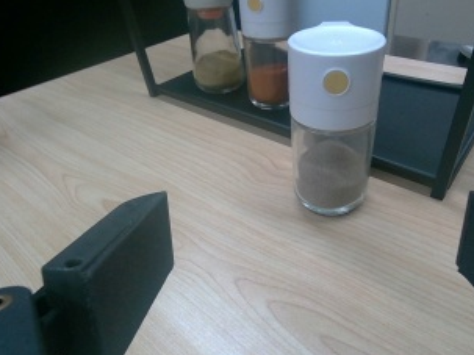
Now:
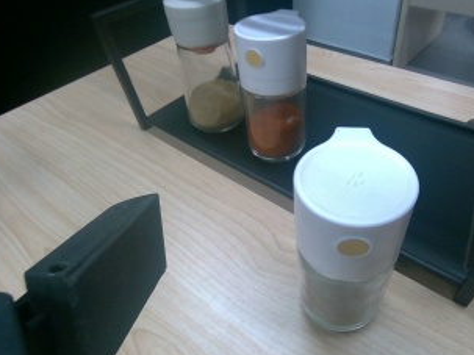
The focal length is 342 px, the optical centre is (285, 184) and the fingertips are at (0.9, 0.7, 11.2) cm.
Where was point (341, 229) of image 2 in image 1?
[326, 61]
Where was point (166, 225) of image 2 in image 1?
[174, 157]
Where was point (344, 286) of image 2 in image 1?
[331, 146]
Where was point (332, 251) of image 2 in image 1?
[319, 90]
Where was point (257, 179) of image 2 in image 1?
[255, 122]
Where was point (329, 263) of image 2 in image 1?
[317, 110]
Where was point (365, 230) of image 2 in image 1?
[345, 60]
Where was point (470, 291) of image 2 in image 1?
[443, 187]
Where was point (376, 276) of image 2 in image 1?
[359, 128]
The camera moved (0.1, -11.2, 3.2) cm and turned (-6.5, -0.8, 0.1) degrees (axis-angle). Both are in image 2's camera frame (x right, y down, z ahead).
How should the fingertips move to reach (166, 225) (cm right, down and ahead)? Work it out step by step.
Match in image 1: (174, 157)
Lens distortion: small
With the camera's turn undone = (174, 157) rotated by (6.5, 0.8, -0.1) degrees = (178, 118)
Disparity in y = 118 - 225 = -107 px
Pixels from centre = 118 - 184 = -66 px
Depth = (focal length × move down - pixels from centre × move ahead) / disparity = (342 × (-11.2) - (-66) × 3.2) / (-107) = (-3830.4 - (-211.2)) / (-107) = -3619.2 / (-107) = 33.8 cm
Right of the camera = (x - centre x) × depth / focal length = (166 - 285) × 33.8 / 342 = -11.8 cm
Down from the camera = (y - centre y) × depth / focal length = (225 - 184) × 33.8 / 342 = 4.1 cm
From the fingertips = (right, down, depth) - fingertips = (-11.8, 4.1, 33.8) - (0.9, 0.7, 11.2) = (-12.7, 3.4, 22.6) cm
Between the fingers? no
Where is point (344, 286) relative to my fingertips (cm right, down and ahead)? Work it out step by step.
Match in image 1: (331, 146)
Lens distortion: small
With the camera's turn undone = (331, 146) rotated by (6.5, 0.8, -0.1) degrees = (337, 106)
Disparity in y = 106 - 286 = -180 px
Pixels from centre = 106 - 184 = -78 px
Depth = (focal length × move down - pixels from centre × move ahead) / disparity = (342 × (-11.2) - (-78) × 3.2) / (-180) = (-3830.4 - (-249.6)) / (-180) = -3580.8 / (-180) = 19.9 cm
Right of the camera = (x - centre x) × depth / focal length = (344 - 285) × 19.9 / 342 = 3.4 cm
Down from the camera = (y - centre y) × depth / focal length = (286 - 184) × 19.9 / 342 = 5.9 cm
From the fingertips = (right, down, depth) - fingertips = (3.4, 5.9, 19.9) - (0.9, 0.7, 11.2) = (2.5, 5.2, 8.7) cm
Between the fingers? no
